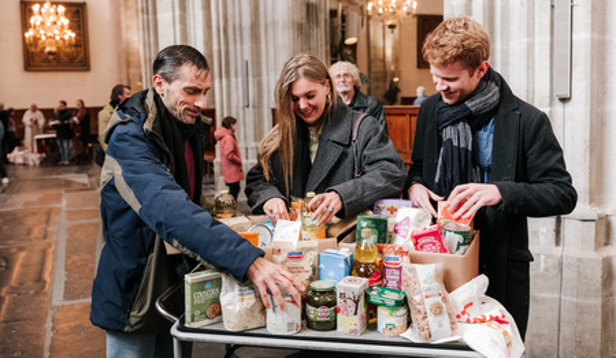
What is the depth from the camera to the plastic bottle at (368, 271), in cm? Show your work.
Opposite edges: (362, 228), (371, 324)
True size across the view: about 31.7 cm
Size in pixels = sqrt((371 - 362)^2 + (324 - 228)^2) = 96 px
Focal length: about 570 px
Depth = focal length * true size / size in pixels = 570 * 31.7 / 96 = 188.2 cm
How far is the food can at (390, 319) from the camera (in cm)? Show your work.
Opposite edges: (376, 321), (407, 321)
True size across the view: about 9.4 cm
Size in pixels = 407 - 376 = 31 px
Depth = focal length * true size / size in pixels = 570 * 9.4 / 31 = 172.8 cm
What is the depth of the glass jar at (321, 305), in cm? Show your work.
Opposite edges: (321, 280), (321, 331)
True size across the view: about 15.8 cm
Size in pixels = 331 - 280 = 51 px
Depth = focal length * true size / size in pixels = 570 * 15.8 / 51 = 176.6 cm
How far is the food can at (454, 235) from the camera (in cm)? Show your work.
Opposite edges: (456, 221), (456, 254)
True size across the view: about 11.1 cm
Size in pixels = 254 - 221 = 33 px
Depth = focal length * true size / size in pixels = 570 * 11.1 / 33 = 191.7 cm
